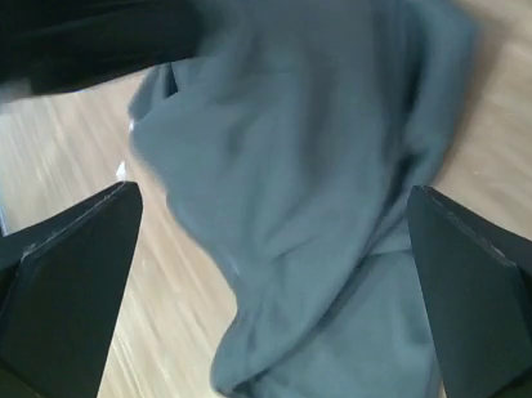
Locate a grey cloth with one point.
column 304, row 173
